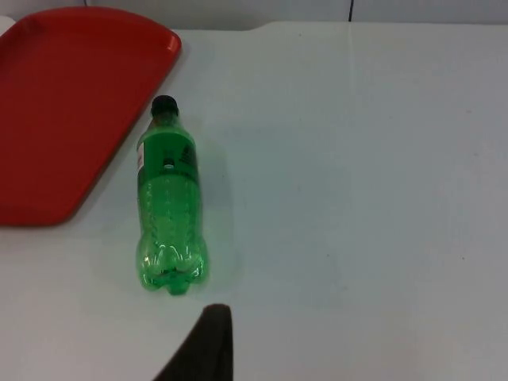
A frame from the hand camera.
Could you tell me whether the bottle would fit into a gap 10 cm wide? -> yes
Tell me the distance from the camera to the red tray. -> 65.5 cm
